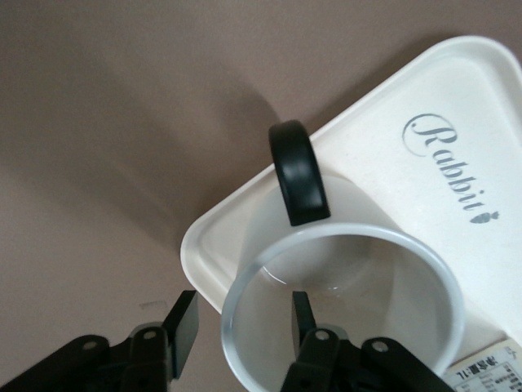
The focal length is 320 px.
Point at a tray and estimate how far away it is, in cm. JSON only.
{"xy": [428, 143], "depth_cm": 18.5}
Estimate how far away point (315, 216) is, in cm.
12.0
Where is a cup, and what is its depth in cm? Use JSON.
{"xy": [373, 282], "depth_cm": 19.9}
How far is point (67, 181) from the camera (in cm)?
19.9
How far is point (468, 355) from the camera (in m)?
0.236
